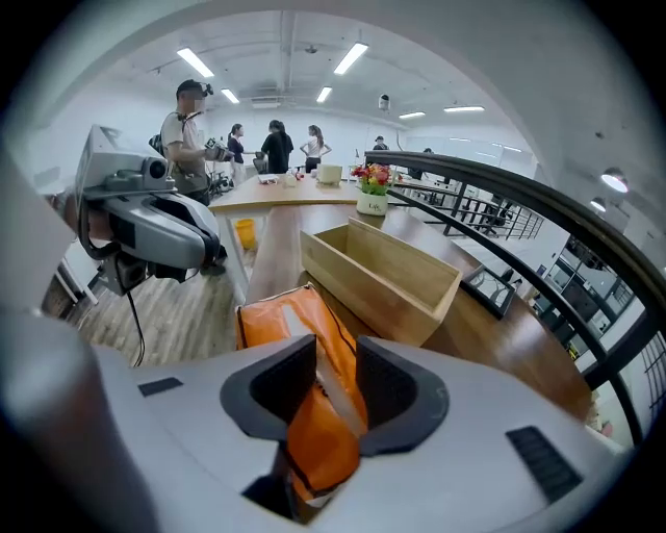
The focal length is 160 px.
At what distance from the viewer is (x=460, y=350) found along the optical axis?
0.555 feet

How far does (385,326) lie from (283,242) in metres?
0.295

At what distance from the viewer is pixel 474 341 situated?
0.177 metres

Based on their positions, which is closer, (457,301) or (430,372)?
(430,372)

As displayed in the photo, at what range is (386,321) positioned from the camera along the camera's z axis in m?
0.177

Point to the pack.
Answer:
[302, 333]

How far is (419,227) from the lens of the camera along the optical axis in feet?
1.723

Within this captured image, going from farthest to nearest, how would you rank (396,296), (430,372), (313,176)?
(313,176) > (396,296) > (430,372)

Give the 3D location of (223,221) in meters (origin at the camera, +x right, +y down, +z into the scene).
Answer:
(-0.507, -0.190, 0.606)

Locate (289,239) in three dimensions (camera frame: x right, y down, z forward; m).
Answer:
(-0.115, -0.058, 0.377)

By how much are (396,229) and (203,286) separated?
1461 millimetres

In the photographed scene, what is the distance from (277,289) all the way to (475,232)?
627 mm

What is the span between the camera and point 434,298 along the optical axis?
220 millimetres

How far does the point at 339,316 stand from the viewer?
214 mm

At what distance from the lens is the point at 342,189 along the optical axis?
2.890ft

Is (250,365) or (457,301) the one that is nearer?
(250,365)

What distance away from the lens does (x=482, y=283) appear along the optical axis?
257mm

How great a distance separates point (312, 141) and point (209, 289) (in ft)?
9.157
